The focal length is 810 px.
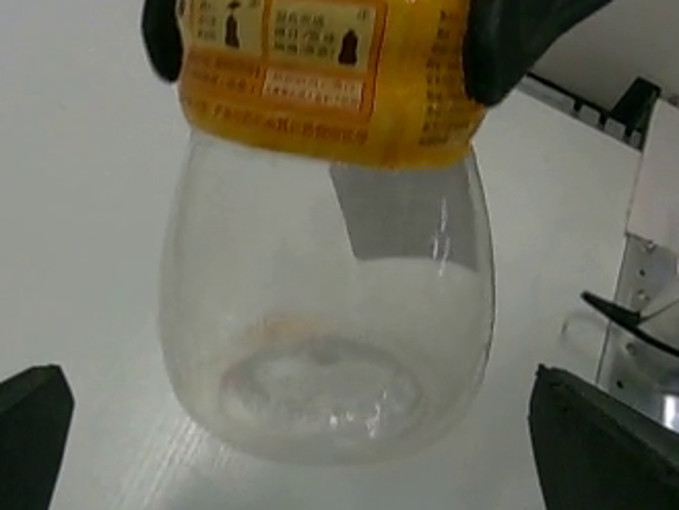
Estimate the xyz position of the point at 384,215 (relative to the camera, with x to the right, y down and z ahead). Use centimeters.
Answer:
(0.8, -0.7, 13.9)

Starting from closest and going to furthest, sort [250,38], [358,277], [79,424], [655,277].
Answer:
[250,38], [358,277], [79,424], [655,277]

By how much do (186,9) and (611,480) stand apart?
9.7 centimetres

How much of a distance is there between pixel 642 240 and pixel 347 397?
64.4 cm

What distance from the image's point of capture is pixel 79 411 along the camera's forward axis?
51.8 cm

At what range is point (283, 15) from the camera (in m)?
0.12

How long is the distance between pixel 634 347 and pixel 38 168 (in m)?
0.49

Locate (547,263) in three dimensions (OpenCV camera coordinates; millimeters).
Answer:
(179, 7, 696)

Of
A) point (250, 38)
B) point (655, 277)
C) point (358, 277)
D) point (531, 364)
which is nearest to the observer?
point (250, 38)

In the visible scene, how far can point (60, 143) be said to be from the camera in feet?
2.06

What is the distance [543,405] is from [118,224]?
19.90 inches

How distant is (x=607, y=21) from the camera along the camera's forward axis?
32.17 inches

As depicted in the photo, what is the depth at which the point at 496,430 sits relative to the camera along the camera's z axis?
0.59 meters

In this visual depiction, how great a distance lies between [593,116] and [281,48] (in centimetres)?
79.1

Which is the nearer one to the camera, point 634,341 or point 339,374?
point 339,374

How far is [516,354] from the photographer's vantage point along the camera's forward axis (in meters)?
0.64

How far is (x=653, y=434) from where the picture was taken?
4.16 inches

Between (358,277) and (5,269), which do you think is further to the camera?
(5,269)

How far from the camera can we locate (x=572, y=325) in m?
0.67

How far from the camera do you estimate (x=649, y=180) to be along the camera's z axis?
31.06 inches

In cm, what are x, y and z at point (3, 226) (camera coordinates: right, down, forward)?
(-24.1, -2.1, 57.6)

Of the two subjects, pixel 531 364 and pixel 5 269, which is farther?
pixel 531 364
